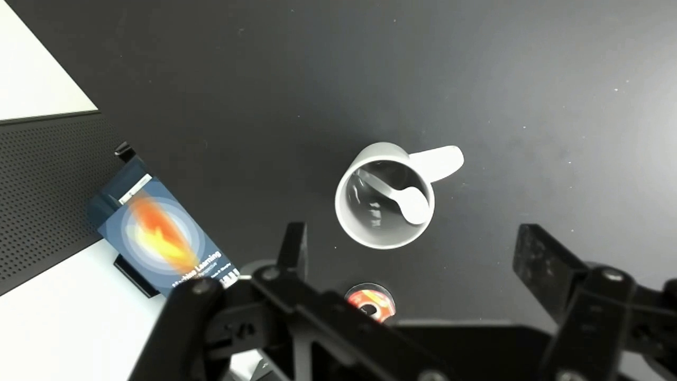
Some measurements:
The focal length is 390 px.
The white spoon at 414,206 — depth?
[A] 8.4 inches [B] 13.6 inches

B

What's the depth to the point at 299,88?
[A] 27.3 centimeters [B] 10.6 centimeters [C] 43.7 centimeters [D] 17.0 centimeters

C

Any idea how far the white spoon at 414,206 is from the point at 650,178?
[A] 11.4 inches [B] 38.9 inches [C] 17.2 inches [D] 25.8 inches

A

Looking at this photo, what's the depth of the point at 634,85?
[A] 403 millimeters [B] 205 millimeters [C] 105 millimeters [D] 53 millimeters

A

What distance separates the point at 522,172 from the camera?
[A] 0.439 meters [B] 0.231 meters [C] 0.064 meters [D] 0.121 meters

A

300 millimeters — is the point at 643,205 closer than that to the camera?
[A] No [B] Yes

A

